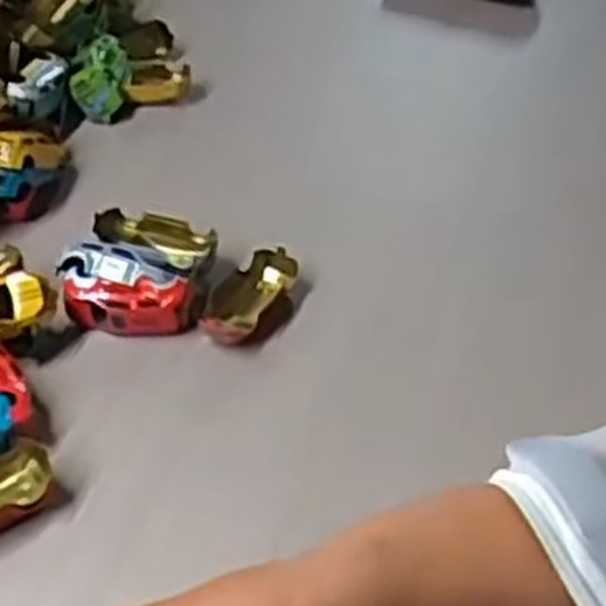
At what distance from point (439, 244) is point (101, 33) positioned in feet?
0.85

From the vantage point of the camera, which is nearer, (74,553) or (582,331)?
(74,553)

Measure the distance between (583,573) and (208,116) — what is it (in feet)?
1.44

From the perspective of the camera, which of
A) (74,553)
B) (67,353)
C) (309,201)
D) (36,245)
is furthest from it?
(309,201)

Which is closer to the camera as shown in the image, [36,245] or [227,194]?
[36,245]

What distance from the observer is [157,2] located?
0.77 metres

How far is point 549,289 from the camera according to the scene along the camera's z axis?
72.5 centimetres

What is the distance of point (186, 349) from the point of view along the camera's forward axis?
1.733ft

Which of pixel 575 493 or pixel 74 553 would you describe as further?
pixel 74 553

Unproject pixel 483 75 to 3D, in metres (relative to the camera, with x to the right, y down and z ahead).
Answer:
(0.124, -0.156, 0.727)

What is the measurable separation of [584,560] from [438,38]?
0.46m

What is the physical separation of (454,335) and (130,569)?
0.34 meters

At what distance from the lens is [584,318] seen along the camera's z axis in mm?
742

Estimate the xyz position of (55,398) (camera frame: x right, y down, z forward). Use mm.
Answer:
(-116, 45, 506)

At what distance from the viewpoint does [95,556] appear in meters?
0.46

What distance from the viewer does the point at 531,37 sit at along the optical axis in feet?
2.34

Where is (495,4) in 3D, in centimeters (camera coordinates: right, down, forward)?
(13.1, -20.2, 71.7)

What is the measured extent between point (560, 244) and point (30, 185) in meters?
0.34

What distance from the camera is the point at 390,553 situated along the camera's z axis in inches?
12.71

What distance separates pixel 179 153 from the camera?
2.258 ft

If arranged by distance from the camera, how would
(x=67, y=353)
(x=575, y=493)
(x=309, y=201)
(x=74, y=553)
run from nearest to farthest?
(x=575, y=493)
(x=74, y=553)
(x=67, y=353)
(x=309, y=201)

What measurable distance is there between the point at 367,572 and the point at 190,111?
434 millimetres

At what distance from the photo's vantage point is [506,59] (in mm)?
721
